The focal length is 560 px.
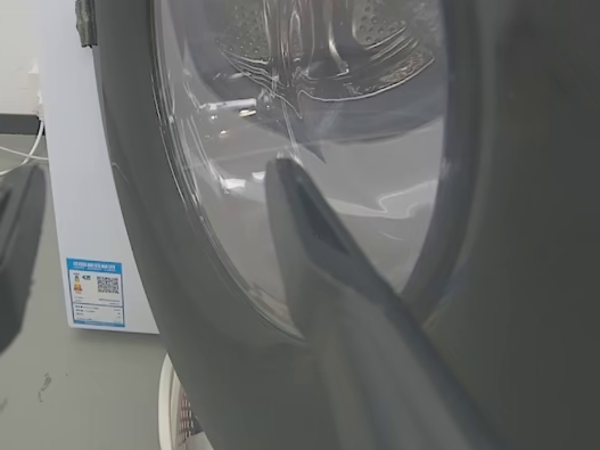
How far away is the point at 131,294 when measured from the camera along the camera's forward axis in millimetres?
688

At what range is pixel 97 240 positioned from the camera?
635 mm

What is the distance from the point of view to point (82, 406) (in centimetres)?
66.9

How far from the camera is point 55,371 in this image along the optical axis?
0.697 metres

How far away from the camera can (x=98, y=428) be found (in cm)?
64.9

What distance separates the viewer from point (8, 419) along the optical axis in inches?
25.19

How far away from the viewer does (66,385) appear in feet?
2.245
